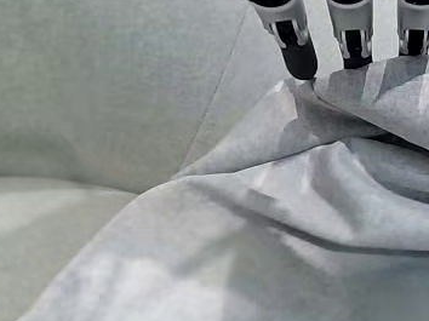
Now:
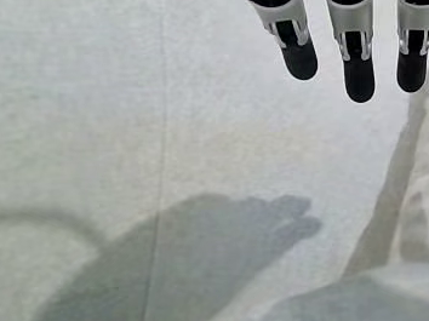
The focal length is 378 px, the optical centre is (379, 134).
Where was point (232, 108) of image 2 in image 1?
out of view
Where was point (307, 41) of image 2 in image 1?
on the gripper
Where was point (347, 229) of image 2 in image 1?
hidden
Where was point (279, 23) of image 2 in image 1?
on the gripper
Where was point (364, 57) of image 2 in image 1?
on the gripper
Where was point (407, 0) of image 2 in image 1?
on the gripper
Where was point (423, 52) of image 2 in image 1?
on the gripper
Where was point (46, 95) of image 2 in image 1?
out of view
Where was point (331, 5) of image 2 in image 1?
on the gripper
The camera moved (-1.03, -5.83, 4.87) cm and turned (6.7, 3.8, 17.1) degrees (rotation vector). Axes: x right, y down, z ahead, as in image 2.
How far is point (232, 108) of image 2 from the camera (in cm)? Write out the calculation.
Same point in image 1: out of view, so can't triangulate
Depth ≈ 26.2 cm
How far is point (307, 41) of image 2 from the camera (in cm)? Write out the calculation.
Same point in image 1: it moves with the camera, so can't triangulate
Depth ≈ 15.4 cm
